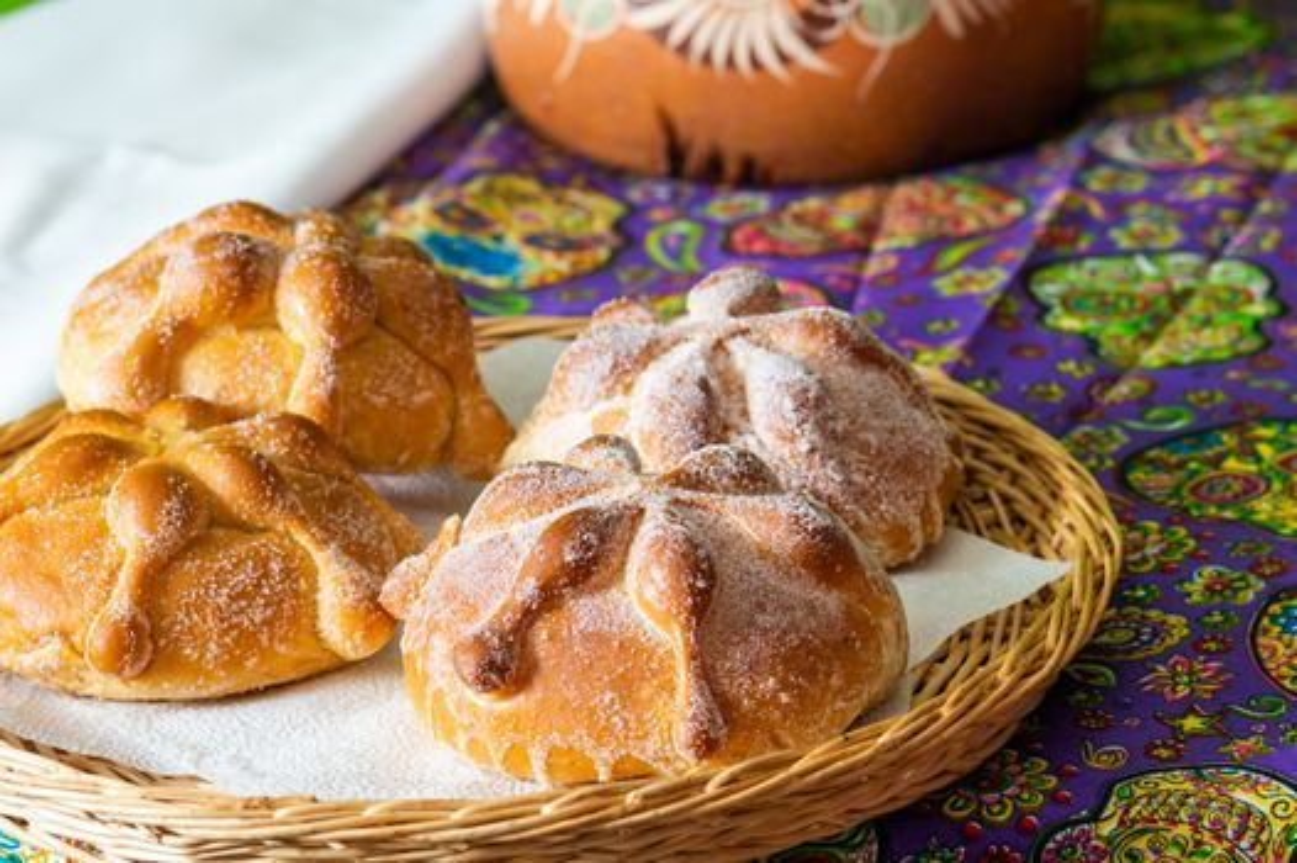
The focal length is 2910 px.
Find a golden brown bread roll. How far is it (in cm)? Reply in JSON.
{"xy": [644, 620], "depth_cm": 62.6}
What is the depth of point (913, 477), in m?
0.724
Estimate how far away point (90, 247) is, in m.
0.981
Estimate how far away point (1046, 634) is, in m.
0.672
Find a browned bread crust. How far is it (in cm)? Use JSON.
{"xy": [292, 336], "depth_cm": 74.6}
